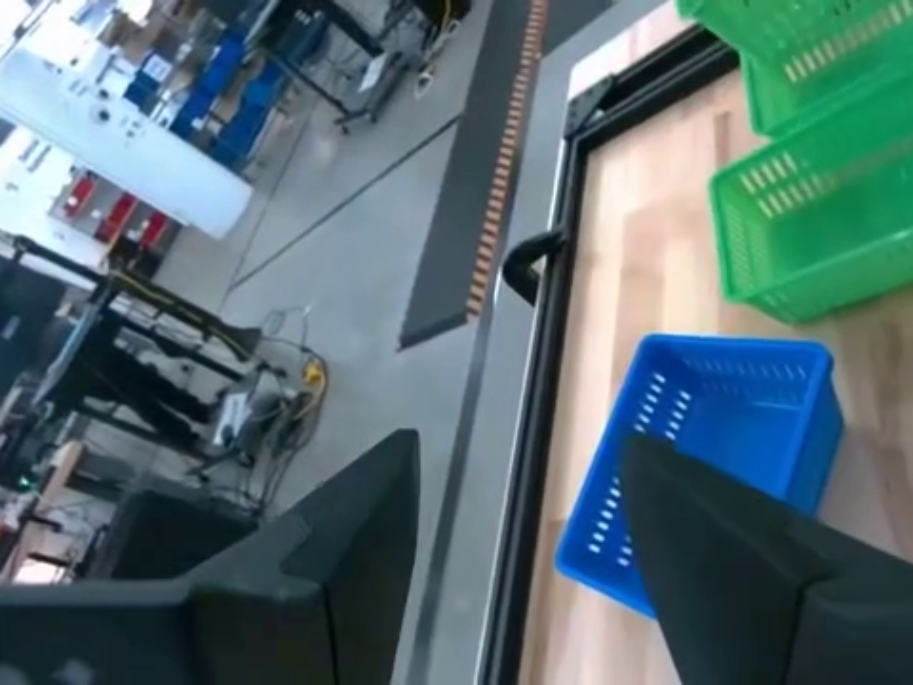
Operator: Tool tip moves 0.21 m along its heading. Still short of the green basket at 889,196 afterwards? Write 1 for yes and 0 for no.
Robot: 1
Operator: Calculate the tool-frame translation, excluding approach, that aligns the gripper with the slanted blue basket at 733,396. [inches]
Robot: Right: 6.2 in and down: 4.1 in
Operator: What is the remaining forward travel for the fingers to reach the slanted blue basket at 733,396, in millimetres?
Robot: 255 mm
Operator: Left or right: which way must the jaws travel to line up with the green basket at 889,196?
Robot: Right
